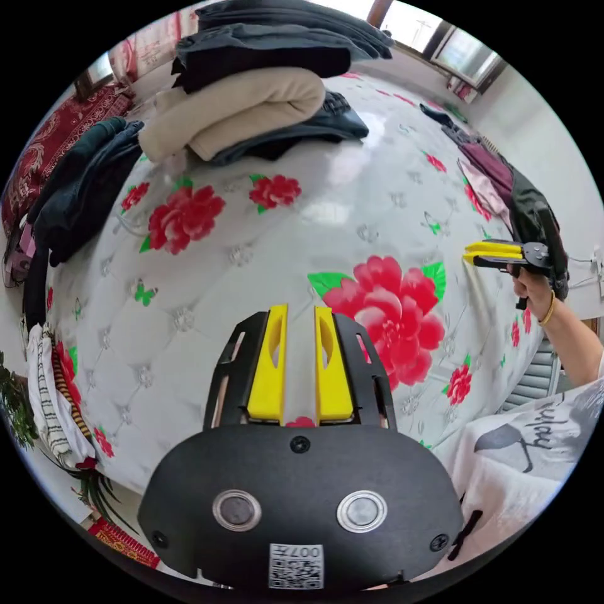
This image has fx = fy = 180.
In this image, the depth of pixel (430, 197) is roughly 272 mm.
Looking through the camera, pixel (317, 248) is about 229 mm away.
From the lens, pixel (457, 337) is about 230 mm away.
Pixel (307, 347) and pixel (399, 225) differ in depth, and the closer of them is pixel (307, 347).
